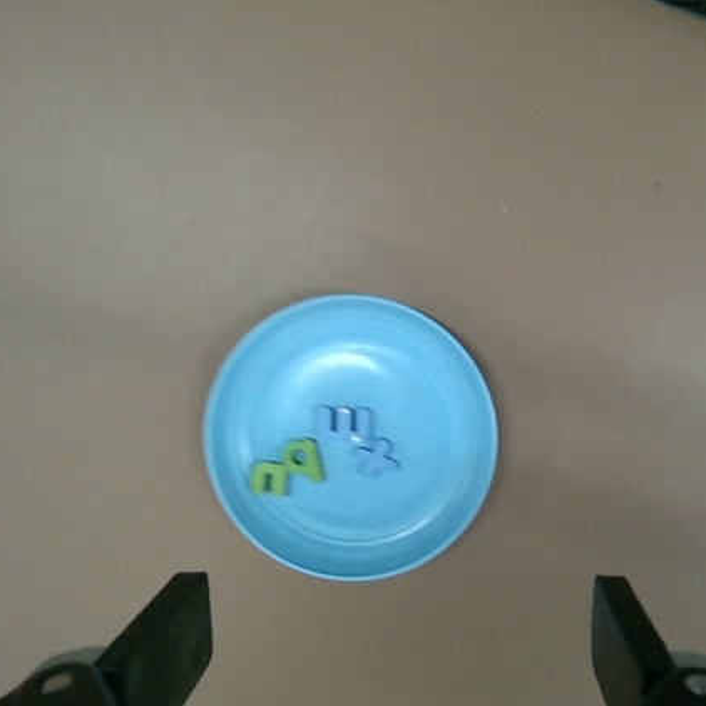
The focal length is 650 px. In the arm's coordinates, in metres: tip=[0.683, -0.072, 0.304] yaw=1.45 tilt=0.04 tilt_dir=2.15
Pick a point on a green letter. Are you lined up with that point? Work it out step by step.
Green letter: pixel (300, 452)
Where the gripper would land: (416, 427)
Offset right in the picture ≈ -0.084 m
Offset up in the picture ≈ -0.017 m
Picture right, in the arm's axes = (cos(yaw), sin(yaw)) = (cos(1.45), sin(1.45)) = (0.121, 0.993)
Picture up, in the arm's axes = (-sin(yaw), cos(yaw)) = (-0.993, 0.121)
Move = offset right × picture right + offset up × picture up = -0.084 × (0.121, 0.993) + (-0.017) × (-0.993, 0.121) = (0.007, -0.085) m
New position = tip + move = (0.683, -0.072) + (0.007, -0.085) = (0.690, -0.157) m
Distance to move = √(0.007² + (-0.085)²) = 0.085 m
Lined up (within 0.02 m)? 0.085 ≥ 0.02, so no
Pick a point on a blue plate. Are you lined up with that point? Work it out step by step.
Blue plate: pixel (353, 439)
Where the gripper would land: (416, 427)
Offset right in the picture ≈ -0.044 m
Offset up in the picture ≈ -0.007 m
Picture right, in the arm's axes = (cos(yaw), sin(yaw)) = (cos(1.45), sin(1.45)) = (0.121, 0.993)
Picture up, in the arm's axes = (-sin(yaw), cos(yaw)) = (-0.993, 0.121)
Move = offset right × picture right + offset up × picture up = -0.044 × (0.121, 0.993) + (-0.007) × (-0.993, 0.121) = (0.002, -0.045) m
New position = tip + move = (0.683, -0.072) + (0.002, -0.045) = (0.685, -0.117) m
Distance to move = √(0.002² + (-0.045)²) = 0.045 m
Lined up (within 0.02 m)? 0.045 ≥ 0.02, so no
